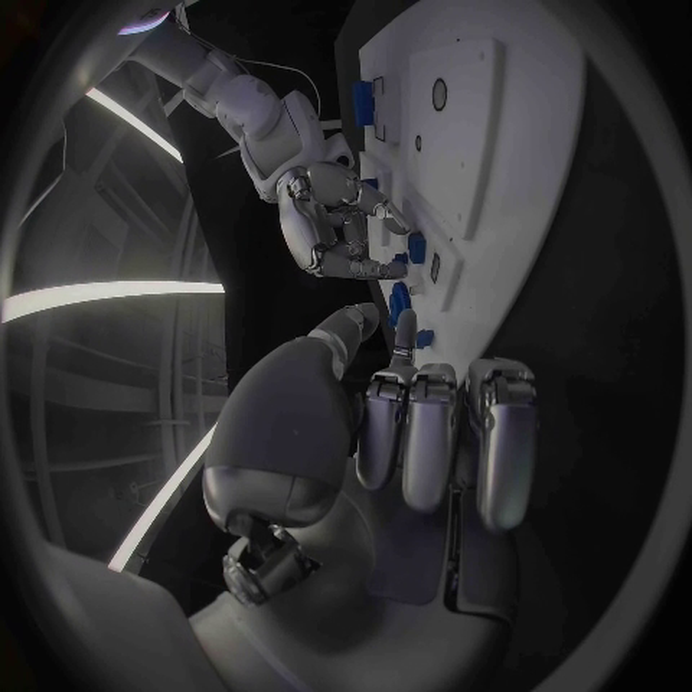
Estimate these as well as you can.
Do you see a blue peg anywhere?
yes
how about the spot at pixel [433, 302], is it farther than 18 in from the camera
no
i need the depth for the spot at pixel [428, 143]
4.8 in
